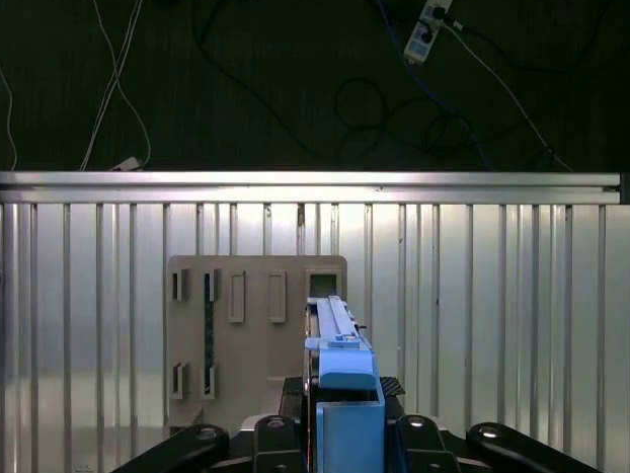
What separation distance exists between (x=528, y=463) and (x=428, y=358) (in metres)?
0.392

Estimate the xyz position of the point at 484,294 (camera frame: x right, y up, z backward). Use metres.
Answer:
(0.200, -0.068, -0.472)

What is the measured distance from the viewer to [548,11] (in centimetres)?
131.1

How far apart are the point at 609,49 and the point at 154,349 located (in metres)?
1.617

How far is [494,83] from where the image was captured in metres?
1.309

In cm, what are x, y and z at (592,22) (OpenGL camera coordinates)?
(90.7, 69.9, -131.6)

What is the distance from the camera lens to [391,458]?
11.7 centimetres

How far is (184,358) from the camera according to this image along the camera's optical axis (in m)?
0.462

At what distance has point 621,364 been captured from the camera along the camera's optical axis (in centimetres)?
47.0

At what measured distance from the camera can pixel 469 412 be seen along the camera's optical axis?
1.541 feet

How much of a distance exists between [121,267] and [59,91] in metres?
1.152

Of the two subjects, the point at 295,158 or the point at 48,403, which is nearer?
the point at 48,403

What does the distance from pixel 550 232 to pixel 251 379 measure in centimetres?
39.1

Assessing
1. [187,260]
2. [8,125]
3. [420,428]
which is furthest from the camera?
[8,125]

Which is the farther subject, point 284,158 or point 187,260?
point 284,158

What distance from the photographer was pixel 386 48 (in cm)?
130.3

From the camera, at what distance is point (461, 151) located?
4.304 ft

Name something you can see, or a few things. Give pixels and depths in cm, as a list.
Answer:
- slatted table (477,299): 47.2 cm
